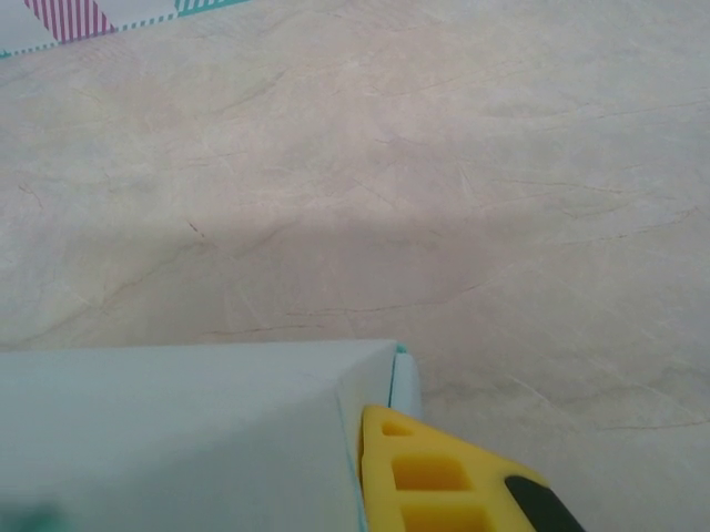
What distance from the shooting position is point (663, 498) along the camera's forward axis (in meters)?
0.134

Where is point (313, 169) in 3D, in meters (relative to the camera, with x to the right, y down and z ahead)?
(-0.021, -0.058, 0.256)

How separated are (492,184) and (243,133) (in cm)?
17.0

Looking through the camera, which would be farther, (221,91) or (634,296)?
(221,91)

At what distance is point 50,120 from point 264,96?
22.5 centimetres

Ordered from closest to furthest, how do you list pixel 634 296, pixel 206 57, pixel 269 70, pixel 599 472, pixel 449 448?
pixel 449 448 → pixel 599 472 → pixel 634 296 → pixel 269 70 → pixel 206 57

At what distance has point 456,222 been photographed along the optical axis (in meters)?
0.208

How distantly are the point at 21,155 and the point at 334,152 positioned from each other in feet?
0.977

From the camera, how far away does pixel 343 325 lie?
0.197m

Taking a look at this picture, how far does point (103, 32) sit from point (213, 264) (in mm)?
411

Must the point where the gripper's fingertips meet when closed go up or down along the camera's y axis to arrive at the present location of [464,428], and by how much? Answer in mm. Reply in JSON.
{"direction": "down", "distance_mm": 24}

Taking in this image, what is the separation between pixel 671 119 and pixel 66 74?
0.506 m

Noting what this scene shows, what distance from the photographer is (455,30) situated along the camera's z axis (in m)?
0.284

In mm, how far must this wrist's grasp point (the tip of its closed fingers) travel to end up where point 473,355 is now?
94

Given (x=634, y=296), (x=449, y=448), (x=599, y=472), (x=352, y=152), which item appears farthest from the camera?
(x=352, y=152)

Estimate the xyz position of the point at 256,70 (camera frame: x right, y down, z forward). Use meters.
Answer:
(-0.071, -0.150, 0.330)

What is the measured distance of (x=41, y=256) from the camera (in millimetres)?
289

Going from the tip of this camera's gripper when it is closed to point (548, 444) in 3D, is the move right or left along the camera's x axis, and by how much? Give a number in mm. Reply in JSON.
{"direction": "right", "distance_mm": 67}

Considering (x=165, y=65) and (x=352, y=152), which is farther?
(x=165, y=65)

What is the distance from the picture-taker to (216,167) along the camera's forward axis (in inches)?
11.14

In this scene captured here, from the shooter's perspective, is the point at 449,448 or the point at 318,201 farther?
the point at 318,201

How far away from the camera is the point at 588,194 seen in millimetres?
195

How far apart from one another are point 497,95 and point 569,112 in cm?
4.0

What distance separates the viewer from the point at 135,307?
0.241 meters

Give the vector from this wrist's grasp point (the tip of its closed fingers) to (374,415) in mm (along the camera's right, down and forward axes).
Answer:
(3, -6, -7)

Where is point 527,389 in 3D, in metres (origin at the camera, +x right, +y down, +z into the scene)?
(0.066, 0.045, 0.161)

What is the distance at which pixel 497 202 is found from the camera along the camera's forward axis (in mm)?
207
